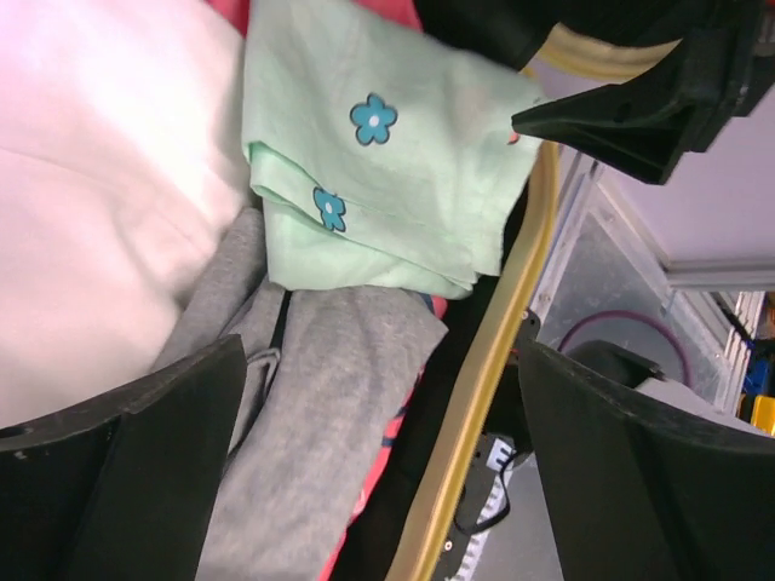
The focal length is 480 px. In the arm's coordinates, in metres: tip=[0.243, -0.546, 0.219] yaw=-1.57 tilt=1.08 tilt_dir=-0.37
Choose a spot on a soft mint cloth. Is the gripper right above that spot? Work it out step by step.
Soft mint cloth: at (388, 182)
Spot straight below the gripper: (283, 340)
Error right in the picture ≈ 0.060 m
Error up in the picture ≈ 0.086 m
Picture right, in the arm's axes = (cos(yaw), sin(yaw)) = (cos(-1.57), sin(-1.57)) = (0.001, -1.000)
Picture up, in the arm's axes = (-sin(yaw), cos(yaw)) = (1.000, 0.001)
Move = error right × picture right + error up × picture up = 0.060 × (0.001, -1.000) + 0.086 × (1.000, 0.001) = (0.086, -0.060) m
Target = tip + move = (0.243, -0.546) + (0.086, -0.060) = (0.329, -0.606) m
Length of the move = √(0.086² + (-0.060)²) = 0.105 m
Lined up (within 0.02 m)? 0.105 ≥ 0.02, so no
